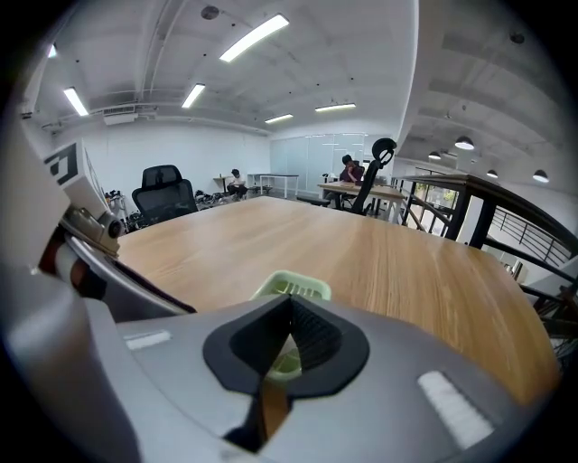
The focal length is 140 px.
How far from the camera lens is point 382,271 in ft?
0.74

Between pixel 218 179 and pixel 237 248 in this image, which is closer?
pixel 237 248

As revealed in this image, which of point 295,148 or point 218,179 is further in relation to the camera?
point 295,148

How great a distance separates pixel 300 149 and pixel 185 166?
426.7 cm

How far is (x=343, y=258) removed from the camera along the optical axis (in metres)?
0.27

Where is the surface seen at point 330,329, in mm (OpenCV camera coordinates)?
(21, 56, 64)

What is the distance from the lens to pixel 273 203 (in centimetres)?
66.2

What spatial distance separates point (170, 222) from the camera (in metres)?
0.42

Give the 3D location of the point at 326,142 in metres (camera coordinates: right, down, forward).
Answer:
(1.239, -3.184, 4.475)

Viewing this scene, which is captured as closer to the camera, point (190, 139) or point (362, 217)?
point (362, 217)

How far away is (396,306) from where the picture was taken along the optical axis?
0.16 metres

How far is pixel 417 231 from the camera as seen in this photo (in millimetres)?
397

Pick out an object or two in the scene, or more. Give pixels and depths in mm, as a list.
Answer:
- dish (293, 288): 175 mm

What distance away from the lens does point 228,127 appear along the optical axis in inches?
169.68

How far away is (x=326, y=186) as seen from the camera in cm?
146.3

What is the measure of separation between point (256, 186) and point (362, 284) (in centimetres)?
571.0

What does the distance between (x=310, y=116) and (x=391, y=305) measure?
6.08 meters

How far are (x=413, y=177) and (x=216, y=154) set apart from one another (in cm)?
566.8
